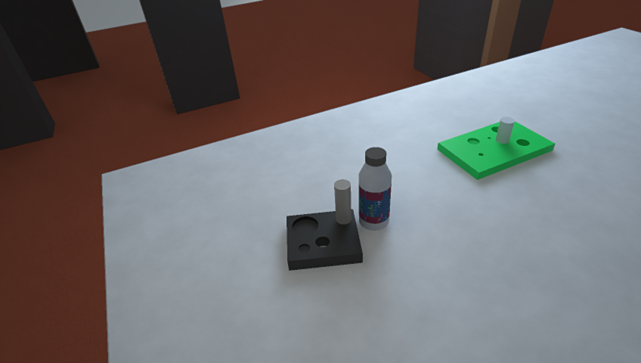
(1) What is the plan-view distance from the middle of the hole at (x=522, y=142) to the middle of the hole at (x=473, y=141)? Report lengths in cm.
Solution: 9
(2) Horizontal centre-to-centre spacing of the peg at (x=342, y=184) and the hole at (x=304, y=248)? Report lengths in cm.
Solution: 8
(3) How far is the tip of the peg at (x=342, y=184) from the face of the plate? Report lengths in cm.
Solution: 7
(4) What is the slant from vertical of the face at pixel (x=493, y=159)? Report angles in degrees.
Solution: 90
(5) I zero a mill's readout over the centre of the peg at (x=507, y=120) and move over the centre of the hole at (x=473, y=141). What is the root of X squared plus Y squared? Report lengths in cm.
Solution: 5
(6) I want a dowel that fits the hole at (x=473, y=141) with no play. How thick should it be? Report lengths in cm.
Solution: 2
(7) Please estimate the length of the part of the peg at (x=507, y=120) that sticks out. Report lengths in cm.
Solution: 4
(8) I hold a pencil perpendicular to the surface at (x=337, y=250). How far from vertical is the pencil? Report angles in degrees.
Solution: 0
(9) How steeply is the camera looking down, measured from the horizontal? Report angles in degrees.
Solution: 38
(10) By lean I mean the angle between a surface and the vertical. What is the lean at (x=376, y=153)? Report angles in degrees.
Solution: 90
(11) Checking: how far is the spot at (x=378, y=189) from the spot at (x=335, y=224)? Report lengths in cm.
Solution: 9
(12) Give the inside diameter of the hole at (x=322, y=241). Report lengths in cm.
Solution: 2
